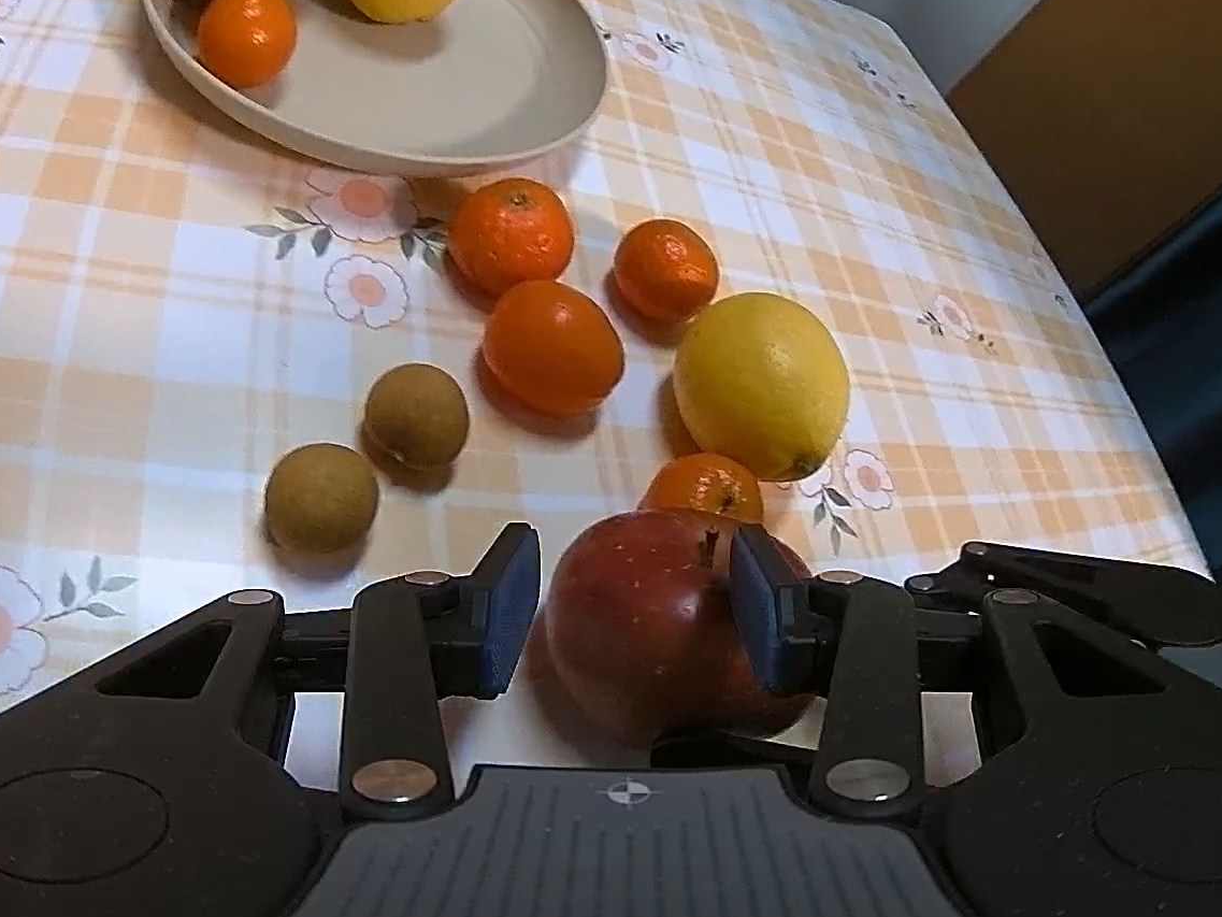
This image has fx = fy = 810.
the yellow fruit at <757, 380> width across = 5.6 cm.
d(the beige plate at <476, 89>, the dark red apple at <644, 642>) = 23.6 cm.
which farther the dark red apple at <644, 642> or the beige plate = The beige plate.
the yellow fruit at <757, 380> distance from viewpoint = 23.5 cm.
